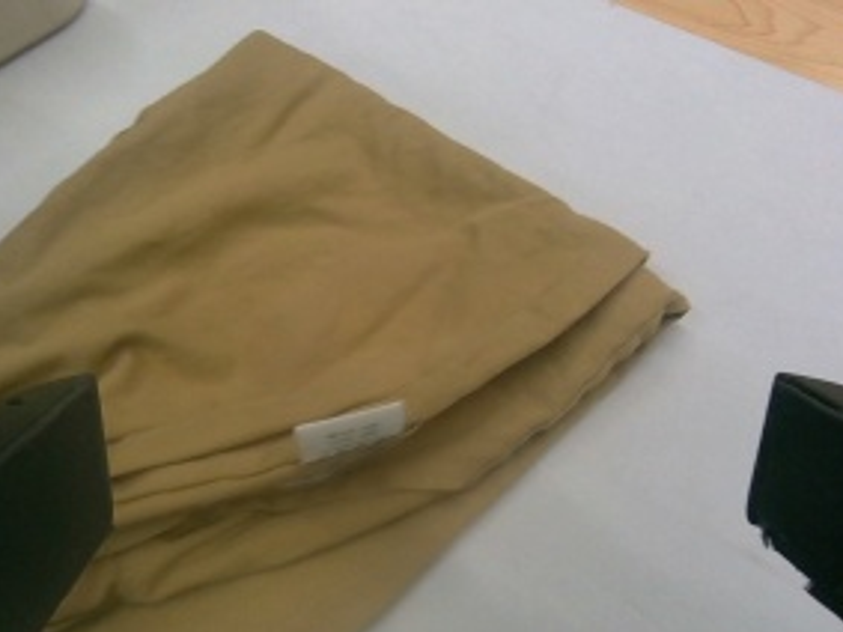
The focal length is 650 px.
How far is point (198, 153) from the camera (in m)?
0.22
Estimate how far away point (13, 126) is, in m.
0.28
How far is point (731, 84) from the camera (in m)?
0.26
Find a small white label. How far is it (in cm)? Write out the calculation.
Location: (355, 433)
Edge pixels: (295, 447), (407, 417)
Size in pixels = √((407 − 295)² + (447 − 417)²) = 116 px
Actual size ≈ 2.7 cm
Distance = focal length × actual size ÷ size in pixels = 650 × 2.7 ÷ 116 = 15.1 cm
